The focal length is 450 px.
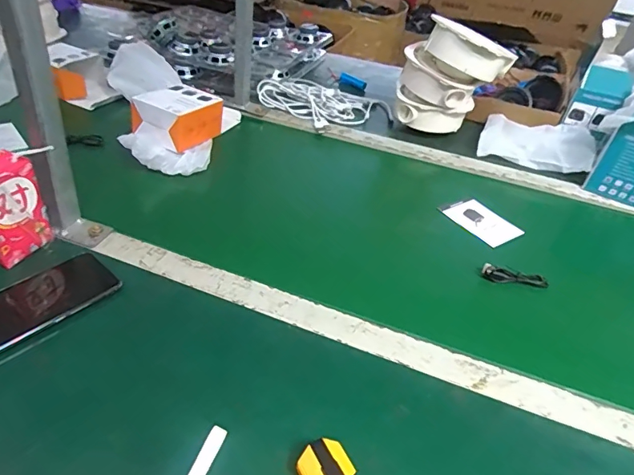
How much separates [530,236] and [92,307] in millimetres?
673

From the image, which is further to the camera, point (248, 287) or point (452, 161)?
point (452, 161)

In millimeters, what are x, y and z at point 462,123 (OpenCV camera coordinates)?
(269, -214, 858)

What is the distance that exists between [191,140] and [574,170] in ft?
2.100

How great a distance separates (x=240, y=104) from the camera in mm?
852

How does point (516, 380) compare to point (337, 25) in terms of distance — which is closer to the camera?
point (516, 380)

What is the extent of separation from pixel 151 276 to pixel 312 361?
20.7 centimetres

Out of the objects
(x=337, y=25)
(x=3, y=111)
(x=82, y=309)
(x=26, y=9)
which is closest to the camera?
(x=26, y=9)

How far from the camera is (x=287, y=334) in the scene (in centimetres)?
45.8

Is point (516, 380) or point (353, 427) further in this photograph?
point (516, 380)

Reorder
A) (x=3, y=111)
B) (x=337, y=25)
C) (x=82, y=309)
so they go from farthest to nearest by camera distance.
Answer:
(x=337, y=25), (x=3, y=111), (x=82, y=309)

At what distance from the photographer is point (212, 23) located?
4.091ft

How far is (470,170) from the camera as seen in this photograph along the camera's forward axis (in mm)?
789

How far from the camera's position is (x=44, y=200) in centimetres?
49.3

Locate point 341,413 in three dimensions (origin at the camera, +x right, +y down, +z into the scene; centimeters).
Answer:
(2.0, 14.9, 39.1)

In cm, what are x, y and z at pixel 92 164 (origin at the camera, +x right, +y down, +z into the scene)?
(-34.6, -11.2, 67.7)

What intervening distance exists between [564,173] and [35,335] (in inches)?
31.61

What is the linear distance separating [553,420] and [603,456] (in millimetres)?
42

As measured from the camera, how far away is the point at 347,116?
0.889 metres

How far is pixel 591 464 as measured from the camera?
390 mm

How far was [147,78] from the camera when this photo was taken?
868 millimetres

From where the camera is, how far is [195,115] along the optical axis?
70.3 cm

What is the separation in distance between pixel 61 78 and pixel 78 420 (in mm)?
679
